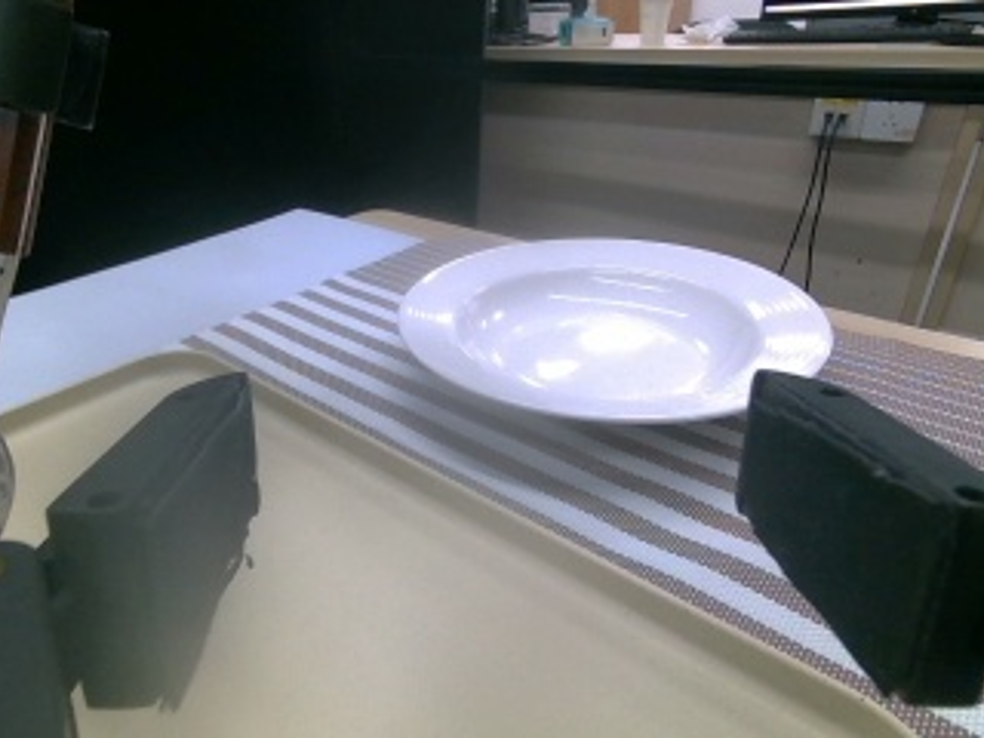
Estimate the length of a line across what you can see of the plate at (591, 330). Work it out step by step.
True size ≈ 20.1 cm
Opposite edges: (404, 332), (831, 332)
Size in the image = 831 - 404 = 427 px
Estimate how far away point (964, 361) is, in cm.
35.0
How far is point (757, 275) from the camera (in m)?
0.371
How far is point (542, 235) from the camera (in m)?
1.718
